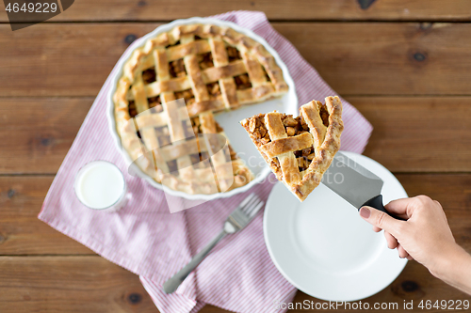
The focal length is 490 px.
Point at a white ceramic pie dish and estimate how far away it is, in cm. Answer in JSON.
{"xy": [221, 117], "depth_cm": 73.3}
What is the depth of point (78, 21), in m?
0.76
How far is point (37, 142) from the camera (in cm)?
74.0
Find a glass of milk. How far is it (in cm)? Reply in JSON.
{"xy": [101, 186], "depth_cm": 71.3}
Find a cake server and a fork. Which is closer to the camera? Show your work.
Cake server: pixel (355, 183), depth ≈ 59.9 cm
Fork: pixel (228, 228), depth ≈ 71.2 cm
Compare the depths: 59.9 < 71.2
Closer: cake server
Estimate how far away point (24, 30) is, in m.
0.76
